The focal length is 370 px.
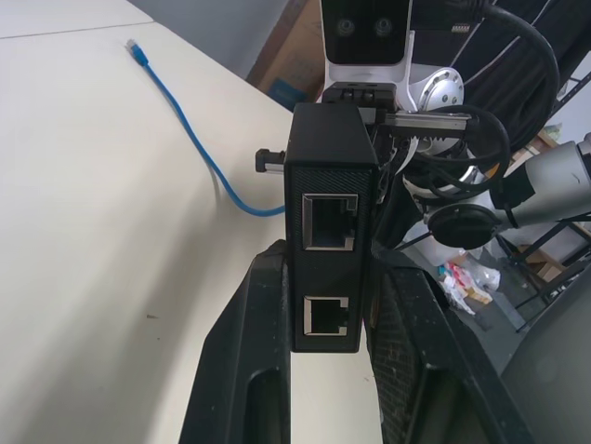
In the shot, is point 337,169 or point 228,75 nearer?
point 337,169

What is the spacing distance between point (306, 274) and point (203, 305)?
0.599 ft

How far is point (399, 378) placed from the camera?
0.214ft

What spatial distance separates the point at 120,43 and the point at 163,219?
1.033 ft

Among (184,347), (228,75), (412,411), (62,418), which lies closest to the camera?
(412,411)

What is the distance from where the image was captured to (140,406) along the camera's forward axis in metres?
0.185

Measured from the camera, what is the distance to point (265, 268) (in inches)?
3.16

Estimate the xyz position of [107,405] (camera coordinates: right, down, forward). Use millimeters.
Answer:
(-91, 89, 176)

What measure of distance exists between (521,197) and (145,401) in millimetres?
327

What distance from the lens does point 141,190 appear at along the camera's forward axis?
11.64 inches

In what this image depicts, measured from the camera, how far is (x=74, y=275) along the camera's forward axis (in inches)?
8.30

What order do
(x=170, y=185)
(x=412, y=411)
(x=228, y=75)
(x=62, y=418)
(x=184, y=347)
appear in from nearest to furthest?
(x=412, y=411)
(x=62, y=418)
(x=184, y=347)
(x=170, y=185)
(x=228, y=75)

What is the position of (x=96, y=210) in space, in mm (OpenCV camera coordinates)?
(-138, -8, 252)

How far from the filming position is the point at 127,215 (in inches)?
10.53

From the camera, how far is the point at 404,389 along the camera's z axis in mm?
63

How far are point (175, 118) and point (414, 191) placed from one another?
0.882 ft

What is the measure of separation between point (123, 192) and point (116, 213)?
0.085ft

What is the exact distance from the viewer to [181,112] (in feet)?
1.372

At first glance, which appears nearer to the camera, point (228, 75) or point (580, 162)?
point (580, 162)

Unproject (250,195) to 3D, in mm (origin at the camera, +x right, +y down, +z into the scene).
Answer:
(-47, -28, 383)

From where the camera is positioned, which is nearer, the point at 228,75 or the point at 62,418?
the point at 62,418

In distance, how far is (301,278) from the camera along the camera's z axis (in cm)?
8.8

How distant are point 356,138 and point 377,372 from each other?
0.178ft
